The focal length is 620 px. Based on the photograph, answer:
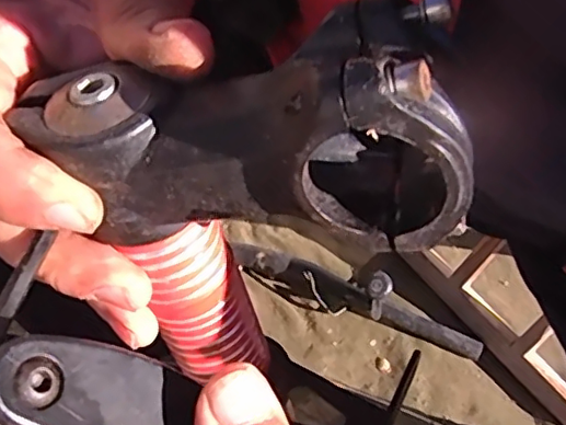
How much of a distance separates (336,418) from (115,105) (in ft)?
0.475

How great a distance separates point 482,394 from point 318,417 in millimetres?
531

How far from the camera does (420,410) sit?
2.287 ft

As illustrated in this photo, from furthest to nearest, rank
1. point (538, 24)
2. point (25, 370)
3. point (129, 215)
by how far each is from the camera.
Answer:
point (538, 24), point (129, 215), point (25, 370)

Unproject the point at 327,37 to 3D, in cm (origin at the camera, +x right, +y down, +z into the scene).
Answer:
(1.0, -3.8, 13.7)

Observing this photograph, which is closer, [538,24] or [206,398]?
[206,398]

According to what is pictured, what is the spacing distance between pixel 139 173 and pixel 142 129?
0.011 m

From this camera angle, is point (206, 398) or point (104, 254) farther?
point (104, 254)

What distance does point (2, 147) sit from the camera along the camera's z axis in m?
0.148

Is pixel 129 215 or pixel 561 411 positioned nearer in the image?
pixel 129 215

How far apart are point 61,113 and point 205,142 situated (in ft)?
0.123

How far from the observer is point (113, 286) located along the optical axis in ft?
0.560

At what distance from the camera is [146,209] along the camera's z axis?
15.9cm

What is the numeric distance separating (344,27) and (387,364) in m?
0.646

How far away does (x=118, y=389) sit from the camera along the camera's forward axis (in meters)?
0.143

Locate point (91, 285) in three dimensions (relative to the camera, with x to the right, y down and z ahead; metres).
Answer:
(-0.052, 0.020, 0.170)

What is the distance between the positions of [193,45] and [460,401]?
0.643 meters

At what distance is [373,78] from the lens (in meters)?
0.117

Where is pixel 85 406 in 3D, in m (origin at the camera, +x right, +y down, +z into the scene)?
(-0.042, 0.042, 0.135)

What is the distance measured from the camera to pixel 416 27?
0.135 m

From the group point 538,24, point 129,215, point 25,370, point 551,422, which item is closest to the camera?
point 25,370

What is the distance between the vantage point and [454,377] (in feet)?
2.350

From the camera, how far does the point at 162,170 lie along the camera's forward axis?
0.148 meters
